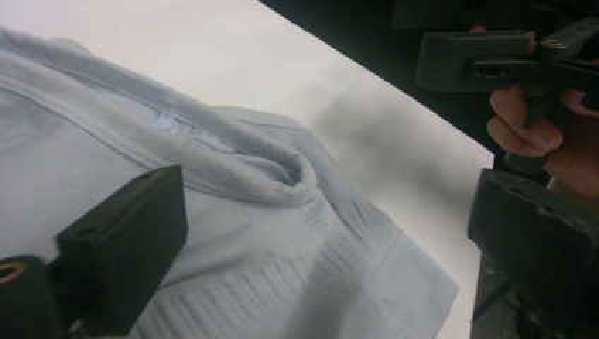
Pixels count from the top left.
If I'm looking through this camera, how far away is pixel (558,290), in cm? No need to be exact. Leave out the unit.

6

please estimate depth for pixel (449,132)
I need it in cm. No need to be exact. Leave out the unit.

33

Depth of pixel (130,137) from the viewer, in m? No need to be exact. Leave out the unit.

0.17

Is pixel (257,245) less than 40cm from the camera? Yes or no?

Yes.

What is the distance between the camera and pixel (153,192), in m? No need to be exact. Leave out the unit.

0.08

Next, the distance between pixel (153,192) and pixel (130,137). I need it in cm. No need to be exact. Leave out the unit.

12

